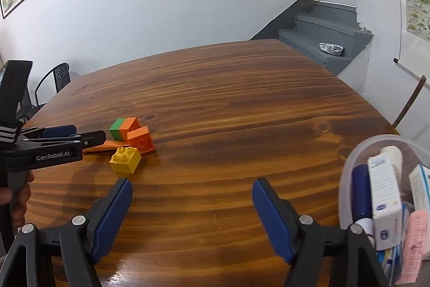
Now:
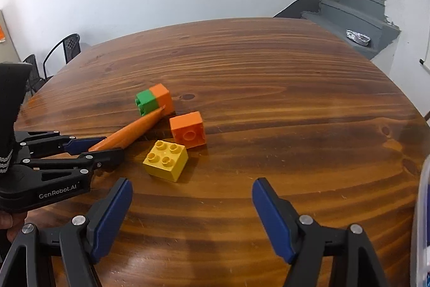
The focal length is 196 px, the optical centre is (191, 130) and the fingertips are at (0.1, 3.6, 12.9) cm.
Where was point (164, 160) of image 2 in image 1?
[123, 157]
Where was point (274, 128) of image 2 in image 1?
[211, 135]
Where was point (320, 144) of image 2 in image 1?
[249, 143]
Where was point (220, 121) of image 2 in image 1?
[169, 133]
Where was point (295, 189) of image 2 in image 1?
[216, 177]
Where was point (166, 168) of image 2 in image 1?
[123, 163]
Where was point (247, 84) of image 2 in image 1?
[198, 103]
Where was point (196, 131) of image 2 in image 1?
[146, 140]
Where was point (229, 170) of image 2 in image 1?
[170, 166]
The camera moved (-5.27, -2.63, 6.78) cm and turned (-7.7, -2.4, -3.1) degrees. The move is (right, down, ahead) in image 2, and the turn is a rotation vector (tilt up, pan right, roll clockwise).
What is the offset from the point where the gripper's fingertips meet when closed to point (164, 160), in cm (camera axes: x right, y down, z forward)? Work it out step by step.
Same point in image 1: (123, 157)
Lens distortion: too large to triangulate
Depth by eye: about 17.2 cm
Right of the camera = (x - centre x) * depth / focal length = (164 - 191) * 17.2 / 196 = -2.4 cm
Down from the camera = (y - centre y) * depth / focal length = (160 - 130) * 17.2 / 196 = 2.6 cm
From the fingertips = (right, down, depth) - fingertips = (-2.4, 2.6, 17.2) - (0.1, 3.6, 12.9) = (-2.5, -1.0, 4.3) cm
Would the fingertips close on that exact spot? no
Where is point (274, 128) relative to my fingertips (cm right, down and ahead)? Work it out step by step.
Same point in image 1: (211, 135)
Lens distortion: too large to triangulate
Depth by eye: about 20.4 cm
Right of the camera: about 9.3 cm
Down from the camera: about -0.2 cm
From the fingertips = (right, down, depth) - fingertips = (9.3, -0.2, 20.4) - (0.1, 3.6, 12.9) = (9.2, -3.8, 7.5) cm
Would the fingertips close on that exact spot? no
